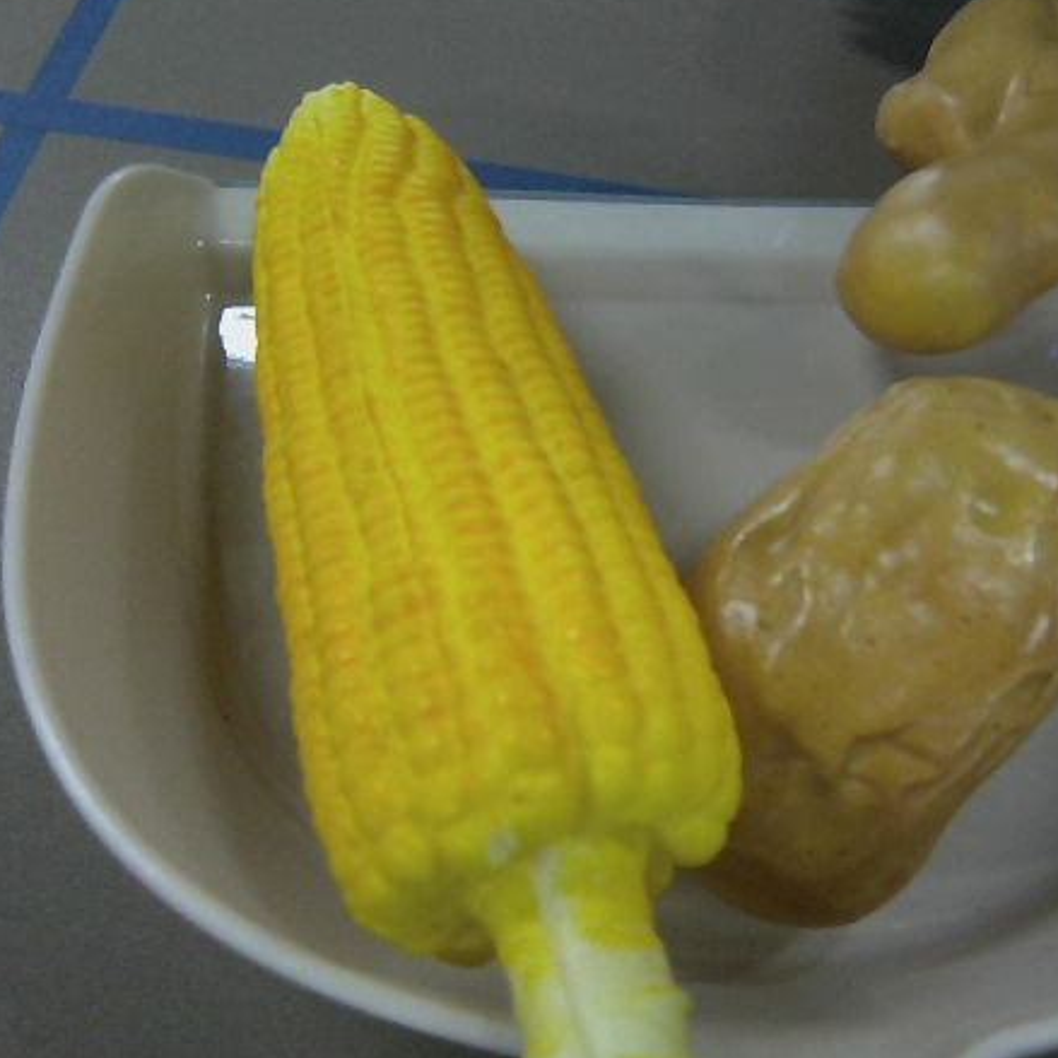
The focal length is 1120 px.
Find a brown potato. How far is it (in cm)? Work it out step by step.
Location: (900, 606)
Edges: (740, 518), (1015, 745)
Span in pixels = √((1015 - 740)² + (745 - 518)²) = 357 px
Real span ≈ 5.2 cm
Distance = focal length · real span / span in pixels = 1120 · 5.2 / 357 = 16.3 cm
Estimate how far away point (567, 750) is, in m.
0.128
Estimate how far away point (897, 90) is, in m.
0.238
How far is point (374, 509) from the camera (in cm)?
14.9
